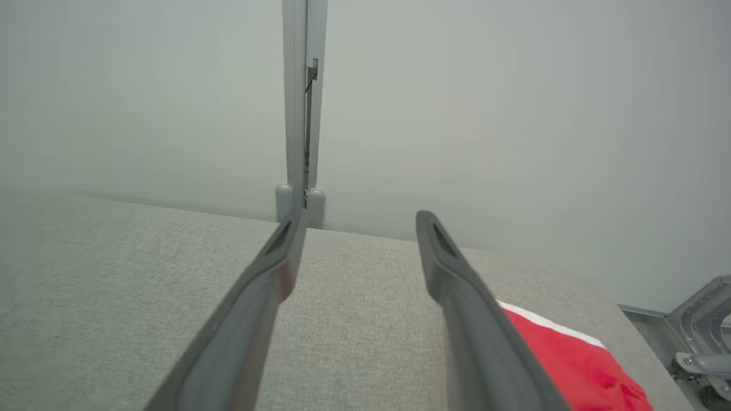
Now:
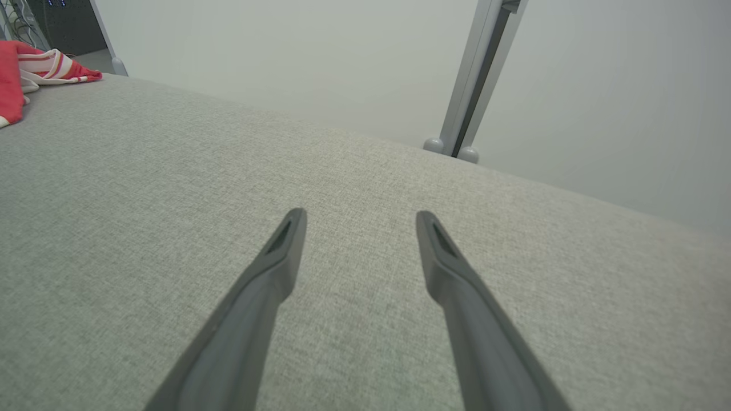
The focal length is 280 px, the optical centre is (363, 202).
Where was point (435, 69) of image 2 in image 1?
[265, 126]
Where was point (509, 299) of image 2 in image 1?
hidden
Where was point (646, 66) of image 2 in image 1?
[426, 115]
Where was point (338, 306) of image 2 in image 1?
out of view
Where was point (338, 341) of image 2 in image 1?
out of view
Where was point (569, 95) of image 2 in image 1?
[378, 140]
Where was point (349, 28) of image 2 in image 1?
[174, 92]
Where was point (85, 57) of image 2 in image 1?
out of view
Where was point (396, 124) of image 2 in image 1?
[244, 175]
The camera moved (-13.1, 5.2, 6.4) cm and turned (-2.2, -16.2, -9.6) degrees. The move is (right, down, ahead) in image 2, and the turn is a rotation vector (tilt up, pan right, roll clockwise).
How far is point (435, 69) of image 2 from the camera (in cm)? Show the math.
In image 1: (265, 126)
Lens distortion: small
Without the rotation = (265, 126) rotated by (2.2, 16.2, 9.6) degrees = (361, 110)
Parallax in x = 361 - 435 = -74 px
Pixels from centre = 361 - 363 = -2 px
Depth = (focal length * move right - pixels from centre * move ahead) / parallax = (280 * (-13.1) - (-2) * 6.4) / (-74) = (-3668 - (-12.8)) / (-74) = -3655.2 / (-74) = 49.4 cm
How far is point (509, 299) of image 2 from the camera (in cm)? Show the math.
In image 1: hidden, so can't triangulate
Depth ≈ 14.9 cm
